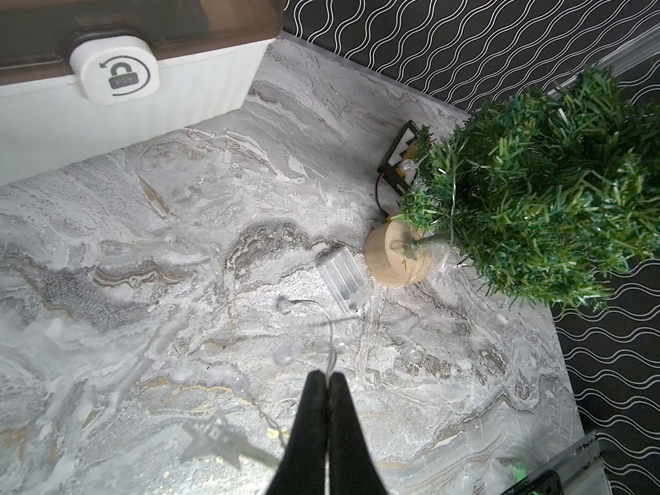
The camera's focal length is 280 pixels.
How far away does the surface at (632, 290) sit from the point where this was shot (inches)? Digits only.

23.1

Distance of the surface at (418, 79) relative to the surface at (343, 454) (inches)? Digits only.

27.9

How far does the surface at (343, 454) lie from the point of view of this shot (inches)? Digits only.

2.6

